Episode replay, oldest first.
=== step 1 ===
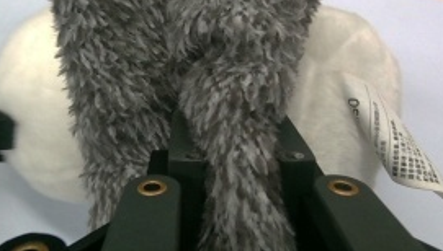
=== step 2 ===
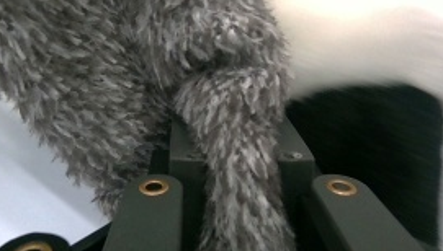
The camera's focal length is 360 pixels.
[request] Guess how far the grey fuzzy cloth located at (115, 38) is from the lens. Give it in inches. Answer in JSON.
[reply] {"value_in": 3.4}
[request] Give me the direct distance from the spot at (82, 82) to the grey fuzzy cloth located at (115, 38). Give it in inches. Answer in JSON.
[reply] {"value_in": 0.5}
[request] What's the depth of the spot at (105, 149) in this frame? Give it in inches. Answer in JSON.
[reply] {"value_in": 3.6}
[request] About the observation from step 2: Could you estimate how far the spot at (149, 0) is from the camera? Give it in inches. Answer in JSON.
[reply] {"value_in": 3.2}
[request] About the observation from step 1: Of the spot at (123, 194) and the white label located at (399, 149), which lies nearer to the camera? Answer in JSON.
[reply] {"value": "spot at (123, 194)"}
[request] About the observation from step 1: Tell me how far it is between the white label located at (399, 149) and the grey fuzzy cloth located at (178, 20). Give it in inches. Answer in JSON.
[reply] {"value_in": 2.8}
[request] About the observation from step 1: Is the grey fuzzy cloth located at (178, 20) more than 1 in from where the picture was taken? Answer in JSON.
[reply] {"value": true}
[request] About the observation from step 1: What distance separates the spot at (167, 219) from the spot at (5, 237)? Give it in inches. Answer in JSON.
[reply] {"value_in": 9.4}
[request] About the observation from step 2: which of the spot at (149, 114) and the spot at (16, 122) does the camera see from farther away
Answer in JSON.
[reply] {"value": "spot at (16, 122)"}
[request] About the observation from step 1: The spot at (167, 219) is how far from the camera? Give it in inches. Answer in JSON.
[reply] {"value_in": 2.5}
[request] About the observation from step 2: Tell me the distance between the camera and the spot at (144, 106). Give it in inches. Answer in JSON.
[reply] {"value_in": 3.6}
